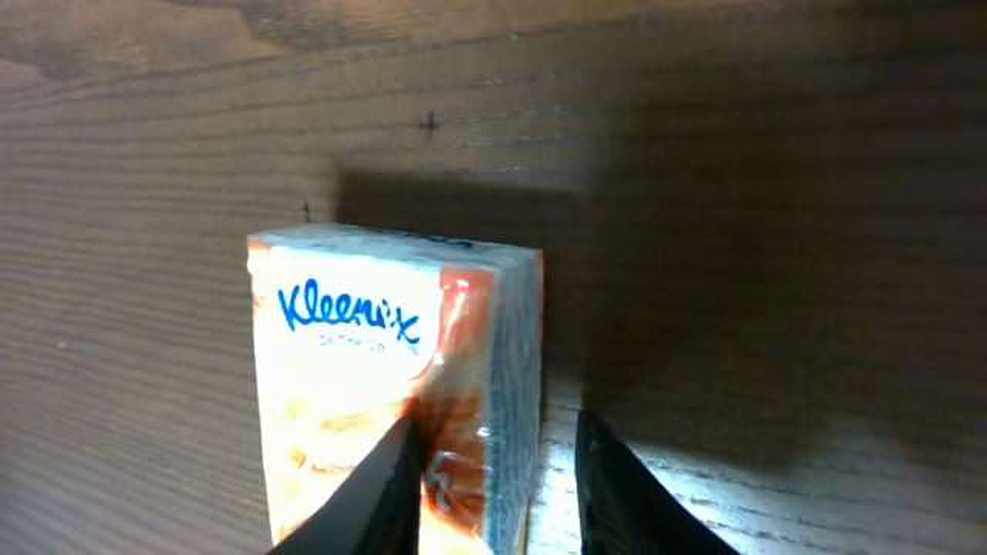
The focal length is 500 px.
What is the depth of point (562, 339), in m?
0.101
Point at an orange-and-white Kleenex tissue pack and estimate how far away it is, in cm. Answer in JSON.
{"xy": [398, 313], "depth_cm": 8.3}
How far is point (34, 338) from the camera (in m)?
0.171
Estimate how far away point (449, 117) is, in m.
0.102
